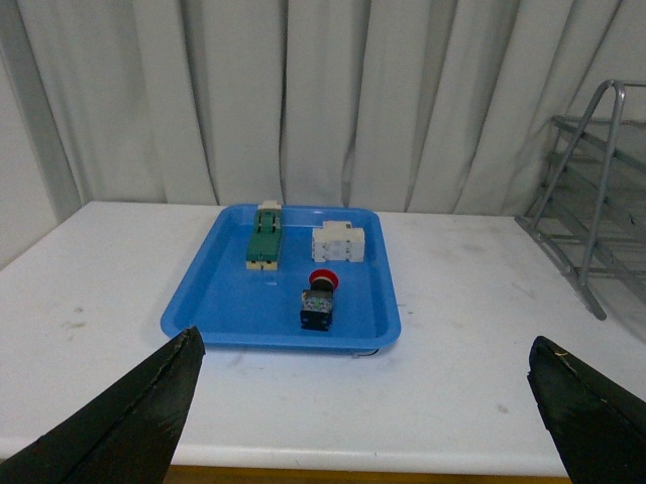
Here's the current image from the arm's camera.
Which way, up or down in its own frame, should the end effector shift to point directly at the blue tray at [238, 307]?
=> Down
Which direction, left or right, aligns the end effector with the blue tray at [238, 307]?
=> Left
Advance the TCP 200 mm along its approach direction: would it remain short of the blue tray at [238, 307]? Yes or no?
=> Yes
